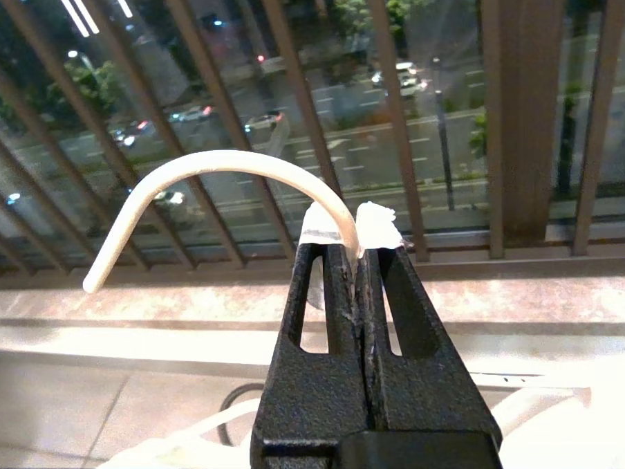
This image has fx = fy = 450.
From where the camera is, is pixel [236, 257] the more distant one compared to pixel [591, 219]?
1: Yes
2: No
Answer: 1
From where the camera is, is pixel [520, 34] the more distant one compared to pixel [220, 236]?
1: Yes
2: No
Answer: 2
From where the camera is, is pixel [225, 335] the more distant one compared to pixel [216, 64]?
1: Yes
2: No
Answer: 1
Find the distance between pixel [501, 182] and the camera.
1: 67.7cm
2: 33.3cm
Answer: 1
How distant is pixel [591, 219] from pixel [220, 236]?
1: 69.5cm
2: 47.0cm
Answer: 1
Determine the distance from pixel [225, 335] to pixel [236, 257].
1: 2.6cm
2: 10.4cm
3: 20.7cm
4: 5.2cm
Answer: 3
Compute the norm of the vector from pixel [501, 182] to pixel [520, 34].
1: 21.9cm
2: 46.3cm
Answer: 1
